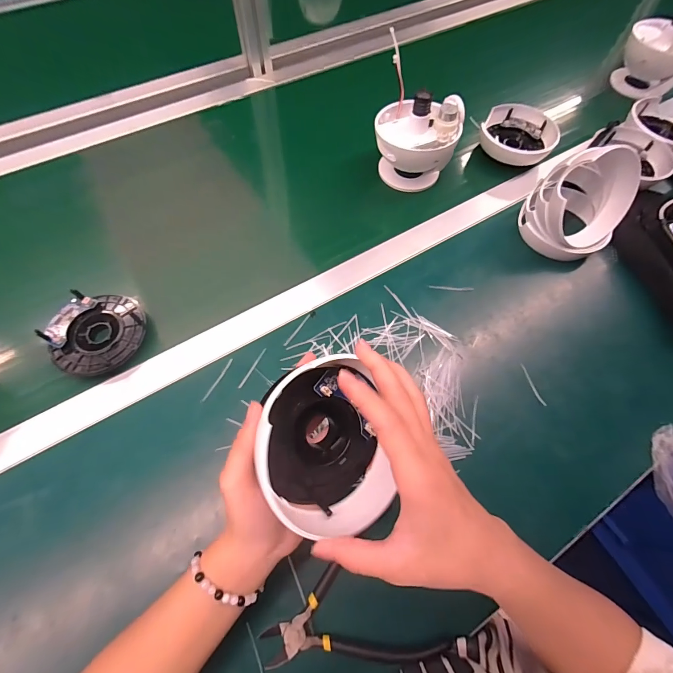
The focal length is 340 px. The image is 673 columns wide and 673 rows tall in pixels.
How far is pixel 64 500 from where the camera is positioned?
13.08 inches

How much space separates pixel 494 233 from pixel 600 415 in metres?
0.265

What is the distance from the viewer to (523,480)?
345 mm

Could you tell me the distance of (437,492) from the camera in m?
0.185

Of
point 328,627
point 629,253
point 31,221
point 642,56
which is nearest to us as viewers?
point 328,627

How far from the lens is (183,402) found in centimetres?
37.2

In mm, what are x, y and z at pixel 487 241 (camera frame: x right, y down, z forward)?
(210, -132, 477)

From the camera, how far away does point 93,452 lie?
346 mm

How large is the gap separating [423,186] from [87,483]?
0.574m

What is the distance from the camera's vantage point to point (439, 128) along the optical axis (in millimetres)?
467

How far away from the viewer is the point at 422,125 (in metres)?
0.482

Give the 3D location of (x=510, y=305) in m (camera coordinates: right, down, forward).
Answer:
(0.219, -0.039, 0.431)

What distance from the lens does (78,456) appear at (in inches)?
13.51

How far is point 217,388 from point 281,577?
195 mm

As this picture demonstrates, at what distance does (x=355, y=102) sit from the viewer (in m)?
0.677

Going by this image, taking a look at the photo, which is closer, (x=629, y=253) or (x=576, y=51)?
(x=629, y=253)

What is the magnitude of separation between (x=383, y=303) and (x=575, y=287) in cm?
25.5

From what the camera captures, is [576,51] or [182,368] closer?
[182,368]

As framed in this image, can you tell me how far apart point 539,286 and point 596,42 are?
4.185 feet

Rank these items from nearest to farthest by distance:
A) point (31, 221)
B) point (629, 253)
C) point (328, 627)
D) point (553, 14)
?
point (328, 627), point (629, 253), point (31, 221), point (553, 14)

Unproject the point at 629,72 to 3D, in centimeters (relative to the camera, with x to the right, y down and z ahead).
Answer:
(55.7, -50.2, 65.2)

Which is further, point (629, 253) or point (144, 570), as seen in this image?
point (629, 253)

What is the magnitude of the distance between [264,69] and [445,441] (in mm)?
722
